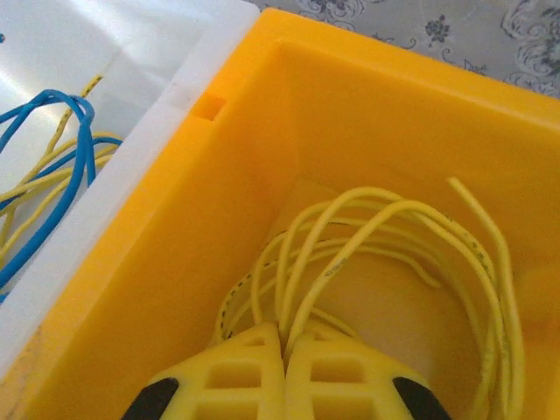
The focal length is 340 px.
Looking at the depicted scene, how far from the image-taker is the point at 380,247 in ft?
0.44

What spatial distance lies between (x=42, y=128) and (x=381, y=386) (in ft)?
0.60

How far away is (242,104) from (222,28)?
0.03 meters

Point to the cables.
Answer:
(394,227)

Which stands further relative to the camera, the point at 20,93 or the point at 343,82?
the point at 20,93

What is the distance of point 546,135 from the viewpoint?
0.07 m

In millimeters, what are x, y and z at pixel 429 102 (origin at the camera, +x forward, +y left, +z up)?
(79, -34, 25)

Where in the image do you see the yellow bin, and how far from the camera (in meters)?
(175, 262), 0.085 meters

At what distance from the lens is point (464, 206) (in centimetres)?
10.7

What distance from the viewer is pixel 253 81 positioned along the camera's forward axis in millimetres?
83

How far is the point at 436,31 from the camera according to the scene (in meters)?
0.17

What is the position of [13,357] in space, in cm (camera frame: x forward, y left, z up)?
(6.5, 5.2, -2.8)

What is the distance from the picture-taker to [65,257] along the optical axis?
2.84 inches

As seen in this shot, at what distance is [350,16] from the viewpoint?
0.18 meters

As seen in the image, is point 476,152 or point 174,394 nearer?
point 174,394

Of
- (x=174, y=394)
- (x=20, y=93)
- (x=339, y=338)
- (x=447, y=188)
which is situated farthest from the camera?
(x=20, y=93)

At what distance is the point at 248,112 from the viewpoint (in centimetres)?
8.7

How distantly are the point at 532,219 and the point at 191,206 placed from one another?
0.307 feet
